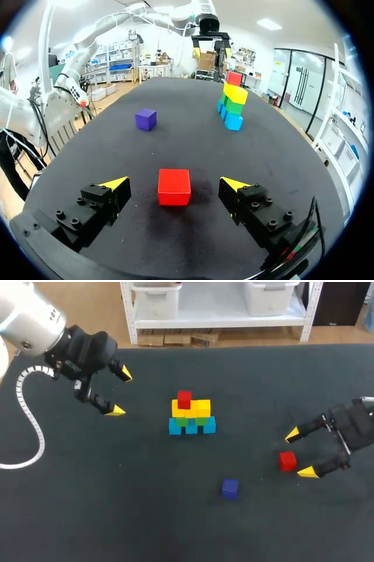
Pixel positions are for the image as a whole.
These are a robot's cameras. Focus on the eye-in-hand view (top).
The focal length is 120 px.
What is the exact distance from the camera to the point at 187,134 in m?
0.230

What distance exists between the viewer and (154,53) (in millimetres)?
1840

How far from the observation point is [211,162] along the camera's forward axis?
0.579 feet

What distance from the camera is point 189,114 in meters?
0.300

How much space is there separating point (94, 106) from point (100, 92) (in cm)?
48.1

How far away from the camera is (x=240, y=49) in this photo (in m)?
3.228

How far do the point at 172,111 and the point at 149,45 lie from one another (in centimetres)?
442.2

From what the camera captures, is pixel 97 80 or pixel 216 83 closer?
pixel 216 83

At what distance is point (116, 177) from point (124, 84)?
164.61 inches

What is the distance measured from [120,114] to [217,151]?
238 mm

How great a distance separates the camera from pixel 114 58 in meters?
3.403

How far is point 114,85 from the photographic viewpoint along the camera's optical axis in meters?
2.850

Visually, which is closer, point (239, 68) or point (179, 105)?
point (179, 105)

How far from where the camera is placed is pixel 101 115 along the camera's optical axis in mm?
275

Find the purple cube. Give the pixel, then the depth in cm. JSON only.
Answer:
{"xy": [145, 118], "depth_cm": 21.5}

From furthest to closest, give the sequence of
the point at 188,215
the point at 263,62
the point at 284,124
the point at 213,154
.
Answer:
1. the point at 263,62
2. the point at 284,124
3. the point at 213,154
4. the point at 188,215

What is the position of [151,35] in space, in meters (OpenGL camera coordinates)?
(-0.917, 3.456, -3.115)

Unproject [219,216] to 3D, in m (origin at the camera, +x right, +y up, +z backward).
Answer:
(0.045, -0.088, -0.109)
